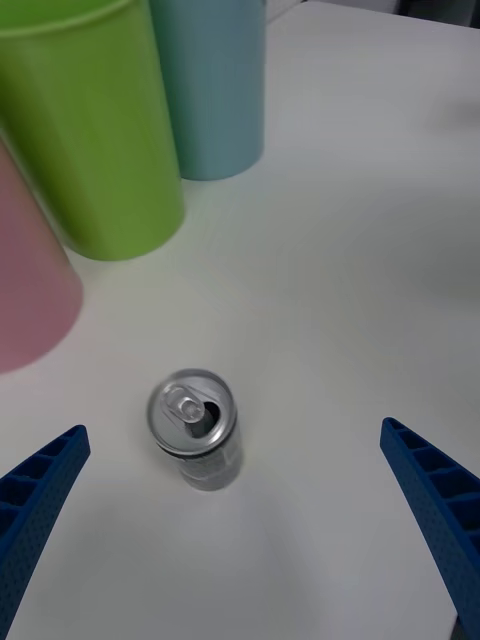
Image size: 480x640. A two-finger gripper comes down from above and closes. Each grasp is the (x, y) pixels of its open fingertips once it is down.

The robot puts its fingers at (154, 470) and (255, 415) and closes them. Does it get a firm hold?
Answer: Yes

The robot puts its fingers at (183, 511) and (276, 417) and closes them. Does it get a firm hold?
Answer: No

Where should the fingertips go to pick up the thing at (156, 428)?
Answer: [[144, 453], [249, 400]]

